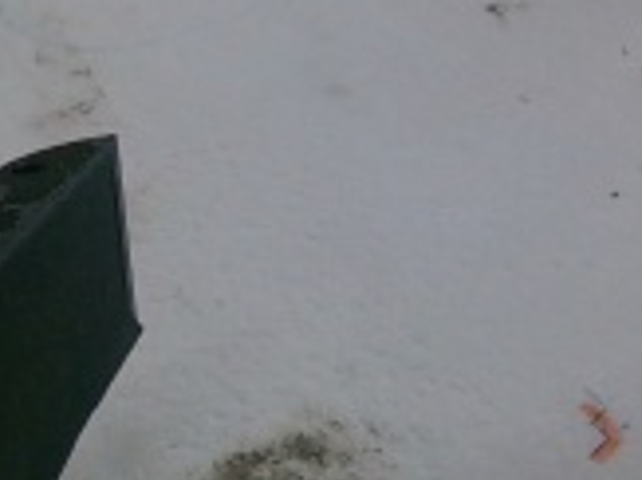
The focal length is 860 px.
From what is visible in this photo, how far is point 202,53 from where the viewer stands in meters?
0.223

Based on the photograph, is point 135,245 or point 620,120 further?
point 620,120

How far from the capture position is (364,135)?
0.196 metres

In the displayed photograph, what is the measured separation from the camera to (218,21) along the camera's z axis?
234 mm

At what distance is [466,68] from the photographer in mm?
217

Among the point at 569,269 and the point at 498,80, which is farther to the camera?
the point at 498,80

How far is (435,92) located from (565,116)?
32 mm

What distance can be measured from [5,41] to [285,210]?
0.102m

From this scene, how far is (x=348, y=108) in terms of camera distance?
0.673 ft

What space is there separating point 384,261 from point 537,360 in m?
0.036

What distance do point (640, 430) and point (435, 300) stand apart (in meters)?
0.042

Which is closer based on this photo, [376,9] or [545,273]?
[545,273]

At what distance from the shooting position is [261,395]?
14.6cm

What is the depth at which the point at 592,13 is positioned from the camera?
0.236m

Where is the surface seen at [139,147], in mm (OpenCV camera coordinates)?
(-41, -21, 195)

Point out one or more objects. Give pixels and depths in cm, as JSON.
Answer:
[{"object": "small orange scrap", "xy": [608, 426], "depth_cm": 13.9}]

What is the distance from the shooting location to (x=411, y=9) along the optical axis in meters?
0.238

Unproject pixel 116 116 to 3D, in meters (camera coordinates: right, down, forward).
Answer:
(-0.048, -0.030, 0.204)
